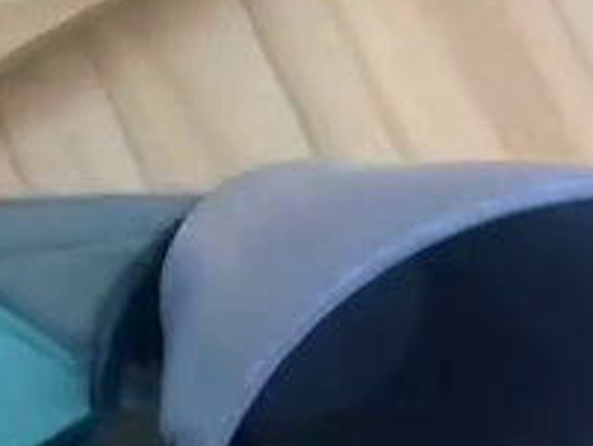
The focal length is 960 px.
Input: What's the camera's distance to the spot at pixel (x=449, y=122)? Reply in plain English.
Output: The distance from the camera to the spot at pixel (x=449, y=122) is 0.354 meters.
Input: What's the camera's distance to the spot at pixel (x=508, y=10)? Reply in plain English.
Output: The distance from the camera to the spot at pixel (x=508, y=10) is 0.361 meters.
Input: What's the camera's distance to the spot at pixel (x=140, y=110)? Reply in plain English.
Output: The distance from the camera to the spot at pixel (x=140, y=110) is 0.339 meters.
